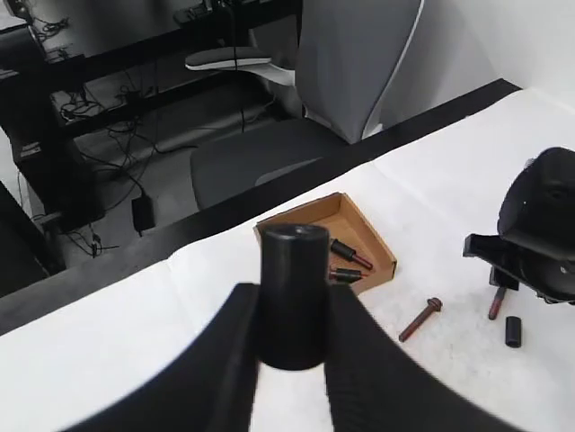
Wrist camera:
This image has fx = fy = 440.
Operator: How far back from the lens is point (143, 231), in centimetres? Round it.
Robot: It's about 166 cm away.
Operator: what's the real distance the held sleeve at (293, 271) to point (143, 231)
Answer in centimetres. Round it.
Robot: About 166 cm.
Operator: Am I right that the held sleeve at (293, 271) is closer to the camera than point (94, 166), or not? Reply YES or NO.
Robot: YES
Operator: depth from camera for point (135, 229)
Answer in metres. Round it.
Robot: Depth: 1.68 m.
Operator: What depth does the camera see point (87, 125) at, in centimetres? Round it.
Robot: Depth: 207 cm.
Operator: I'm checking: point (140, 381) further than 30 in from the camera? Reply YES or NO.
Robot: NO
